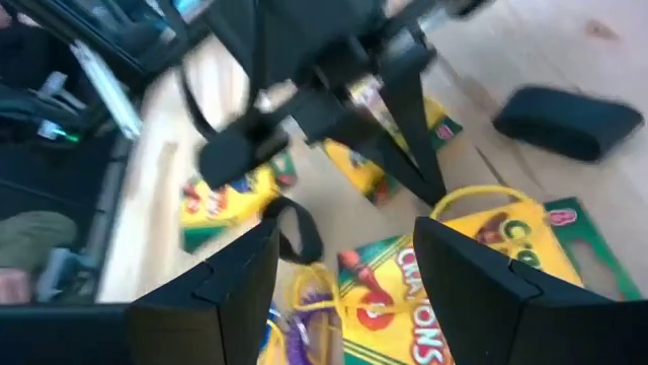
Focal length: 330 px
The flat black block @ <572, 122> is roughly 2.9 cm across.
